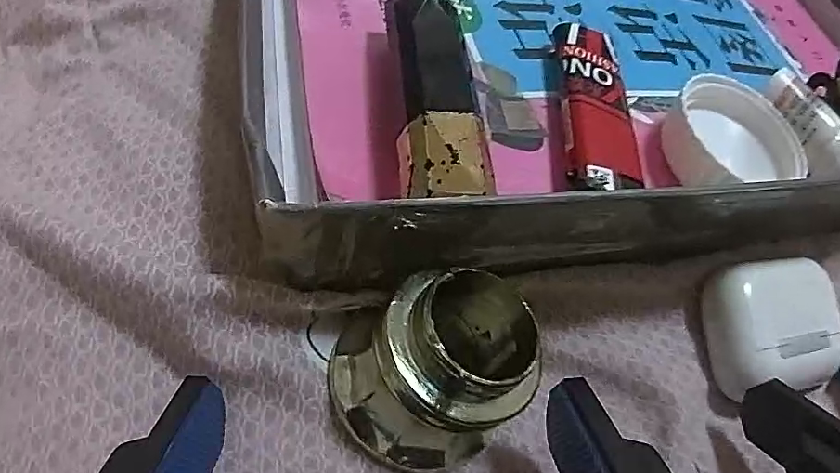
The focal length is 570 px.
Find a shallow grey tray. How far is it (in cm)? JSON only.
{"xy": [587, 241], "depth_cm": 13.3}
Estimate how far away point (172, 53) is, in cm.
16.9
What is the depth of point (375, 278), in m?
0.13
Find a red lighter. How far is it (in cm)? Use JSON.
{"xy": [600, 120], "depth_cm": 15.6}
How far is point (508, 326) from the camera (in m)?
0.11
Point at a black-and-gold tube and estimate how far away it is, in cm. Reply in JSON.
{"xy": [438, 120], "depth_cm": 13.3}
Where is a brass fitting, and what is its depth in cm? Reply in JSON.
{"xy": [447, 380], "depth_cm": 10.5}
